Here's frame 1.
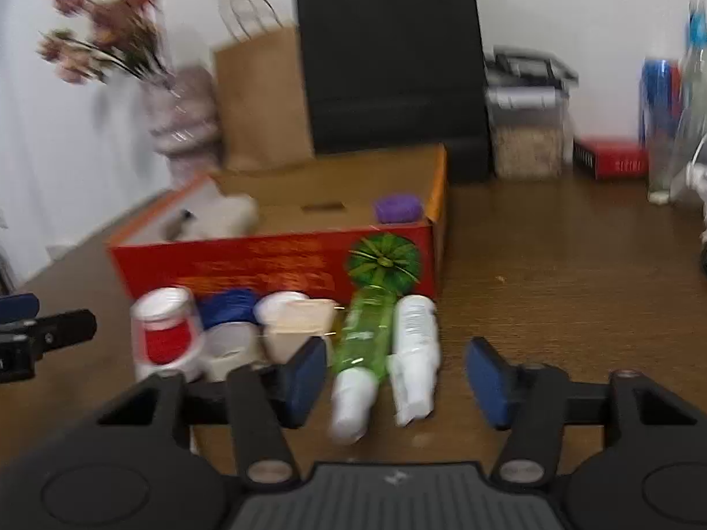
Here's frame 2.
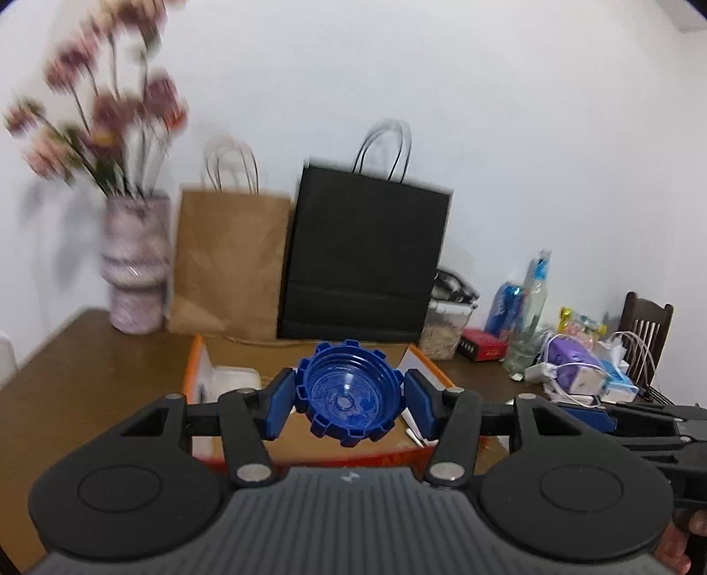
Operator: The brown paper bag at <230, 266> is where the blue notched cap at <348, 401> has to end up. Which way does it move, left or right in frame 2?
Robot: Left.
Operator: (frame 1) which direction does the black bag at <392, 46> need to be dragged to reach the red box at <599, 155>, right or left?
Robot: Right.
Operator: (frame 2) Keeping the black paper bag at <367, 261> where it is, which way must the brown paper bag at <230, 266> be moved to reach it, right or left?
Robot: Right.
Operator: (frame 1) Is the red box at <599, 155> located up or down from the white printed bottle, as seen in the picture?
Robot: Up.
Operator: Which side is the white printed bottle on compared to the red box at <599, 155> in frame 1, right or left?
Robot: Left.
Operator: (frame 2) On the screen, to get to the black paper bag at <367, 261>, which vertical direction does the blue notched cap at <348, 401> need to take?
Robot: Up.
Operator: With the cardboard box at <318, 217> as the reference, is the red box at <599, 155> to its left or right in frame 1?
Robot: Right.
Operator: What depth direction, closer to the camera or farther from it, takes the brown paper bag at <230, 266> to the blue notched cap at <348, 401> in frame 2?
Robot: Closer.
